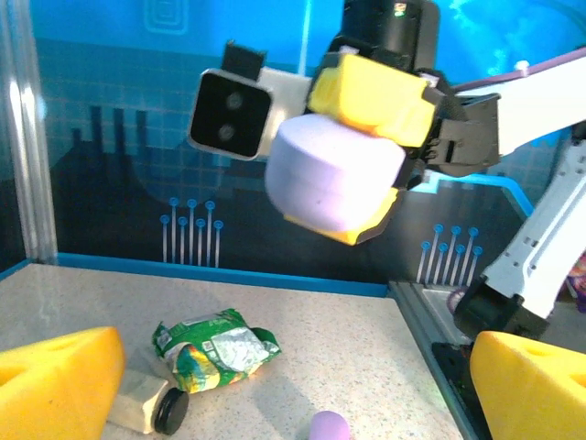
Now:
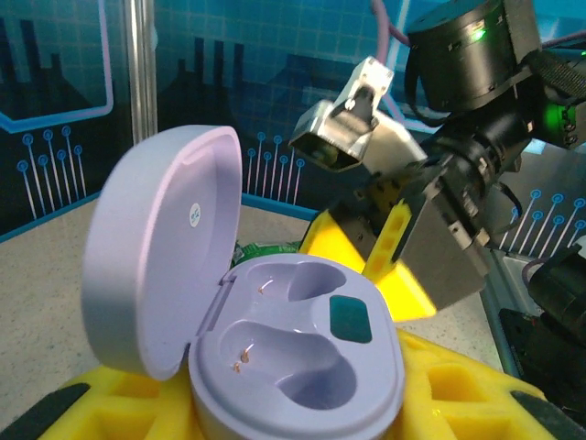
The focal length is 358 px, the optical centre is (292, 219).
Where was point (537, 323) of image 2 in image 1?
[466, 351]
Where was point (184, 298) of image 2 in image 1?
out of view
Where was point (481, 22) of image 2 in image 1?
moved
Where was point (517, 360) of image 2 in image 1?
[458, 394]
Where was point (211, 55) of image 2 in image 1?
[110, 123]
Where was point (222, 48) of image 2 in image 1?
[122, 115]
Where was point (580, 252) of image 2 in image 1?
[486, 282]
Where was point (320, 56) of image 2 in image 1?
hidden
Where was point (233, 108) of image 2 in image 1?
[140, 175]
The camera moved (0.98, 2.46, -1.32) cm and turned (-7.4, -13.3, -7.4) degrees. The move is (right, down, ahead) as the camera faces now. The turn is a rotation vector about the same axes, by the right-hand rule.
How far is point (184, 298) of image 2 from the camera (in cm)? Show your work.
In image 1: out of view, so can't triangulate
Estimated depth ~ 7.6 cm
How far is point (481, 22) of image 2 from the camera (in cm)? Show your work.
In image 1: it moved, so can't triangulate
Estimated depth ~ 20.7 cm
